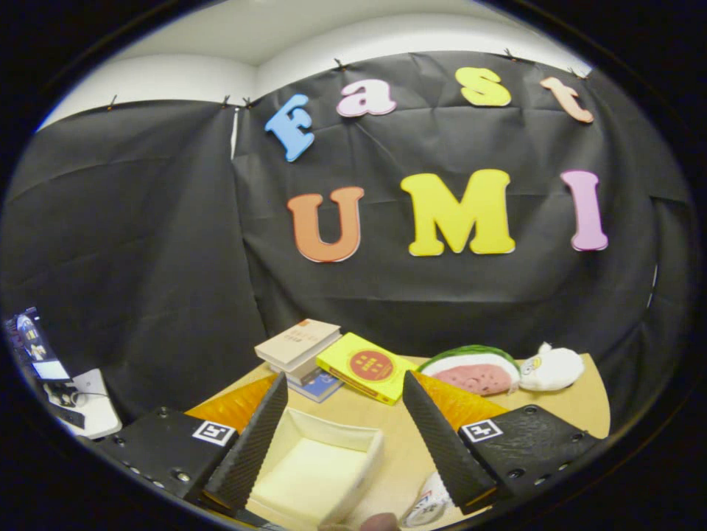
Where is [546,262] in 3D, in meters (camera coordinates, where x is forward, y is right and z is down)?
(0.584, 0.629, -0.014)

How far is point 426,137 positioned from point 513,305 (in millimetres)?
721

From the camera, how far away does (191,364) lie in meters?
0.78

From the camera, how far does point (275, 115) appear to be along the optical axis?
2.964 feet

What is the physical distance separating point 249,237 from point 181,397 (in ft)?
3.12

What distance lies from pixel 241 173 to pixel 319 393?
1.10 meters

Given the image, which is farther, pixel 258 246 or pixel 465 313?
pixel 258 246

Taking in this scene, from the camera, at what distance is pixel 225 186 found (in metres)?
0.96

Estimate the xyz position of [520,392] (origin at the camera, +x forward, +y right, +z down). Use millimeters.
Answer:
(428, 458, 393)

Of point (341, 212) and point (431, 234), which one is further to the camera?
point (341, 212)

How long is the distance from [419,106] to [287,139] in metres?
0.60

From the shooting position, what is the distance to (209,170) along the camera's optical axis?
874 millimetres

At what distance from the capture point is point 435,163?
0.69 m

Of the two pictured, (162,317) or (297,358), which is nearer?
(297,358)

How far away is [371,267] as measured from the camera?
85.6 centimetres

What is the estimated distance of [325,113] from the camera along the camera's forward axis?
820 mm

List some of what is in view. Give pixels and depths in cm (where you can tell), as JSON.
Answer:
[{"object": "bench", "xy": [387, 424], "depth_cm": 44.3}, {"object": "storage box", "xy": [314, 468]}, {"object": "small plush toy", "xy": [553, 366]}, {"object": "shoe", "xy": [426, 506]}, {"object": "melon-slice plush", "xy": [472, 369], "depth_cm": 47.3}]

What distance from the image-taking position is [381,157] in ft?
2.52
